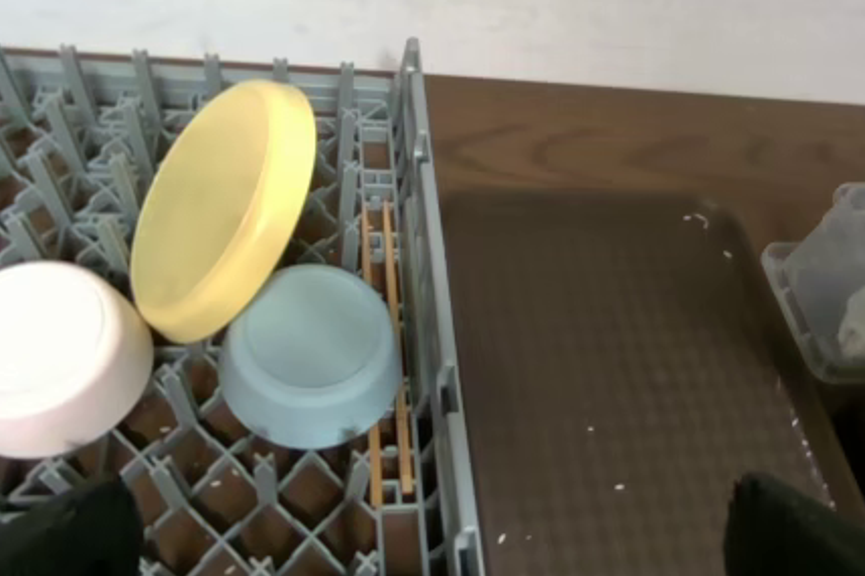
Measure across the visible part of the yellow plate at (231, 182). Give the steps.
Actual size: about 16.7 cm
Opposite edges: (160, 332), (283, 86)
Size in the image = sqrt((283 - 160)^2 + (332 - 86)^2) = 275 px
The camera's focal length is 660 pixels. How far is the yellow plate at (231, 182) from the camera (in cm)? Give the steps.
Distance = focal length * actual size / size in the image = 660 * 16.7 / 275 = 40.1 cm
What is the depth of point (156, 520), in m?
0.40
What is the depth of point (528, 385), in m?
0.50
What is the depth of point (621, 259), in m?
0.58
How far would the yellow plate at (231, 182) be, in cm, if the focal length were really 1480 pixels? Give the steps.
Distance = focal length * actual size / size in the image = 1480 * 16.7 / 275 = 89.9 cm
